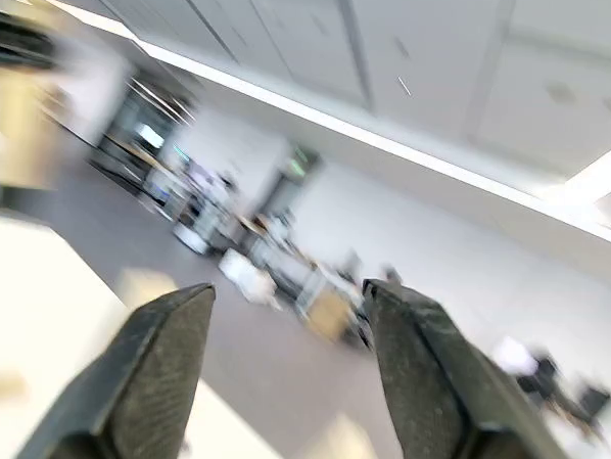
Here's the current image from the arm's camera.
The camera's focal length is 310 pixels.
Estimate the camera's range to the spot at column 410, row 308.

2.8 inches

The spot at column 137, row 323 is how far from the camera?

2.6 inches

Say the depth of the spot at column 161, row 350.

2.5 inches

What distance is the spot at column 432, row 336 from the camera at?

2.5 inches

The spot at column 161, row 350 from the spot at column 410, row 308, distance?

2.2 inches

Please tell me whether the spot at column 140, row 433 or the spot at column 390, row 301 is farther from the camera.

The spot at column 390, row 301

